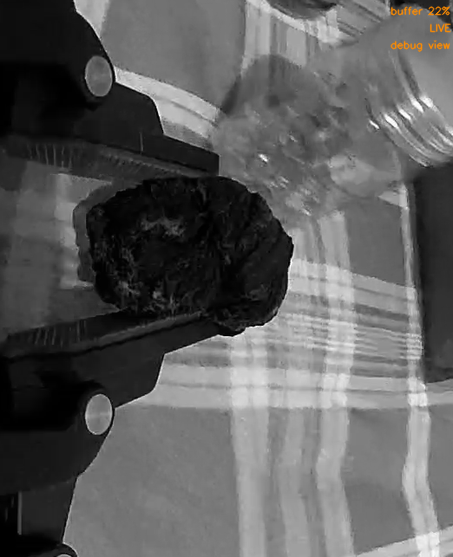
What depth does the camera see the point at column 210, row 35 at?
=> I'd say 17.7 centimetres.
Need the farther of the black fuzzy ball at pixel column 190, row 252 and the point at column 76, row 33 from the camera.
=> I'd go with the black fuzzy ball at pixel column 190, row 252.
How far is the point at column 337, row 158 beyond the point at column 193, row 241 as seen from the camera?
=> 2.6 centimetres behind.
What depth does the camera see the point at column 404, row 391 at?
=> The camera is 19.7 centimetres from the point at column 404, row 391.
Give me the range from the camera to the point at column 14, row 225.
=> Depth: 12.7 centimetres.
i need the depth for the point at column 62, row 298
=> Estimated at 13.1 centimetres.
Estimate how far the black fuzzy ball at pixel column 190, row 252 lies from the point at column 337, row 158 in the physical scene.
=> Straight line: 5.1 centimetres.
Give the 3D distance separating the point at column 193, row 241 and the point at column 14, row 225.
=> Roughly 5.2 centimetres in a straight line.
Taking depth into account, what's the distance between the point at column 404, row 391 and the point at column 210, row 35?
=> 15.3 centimetres
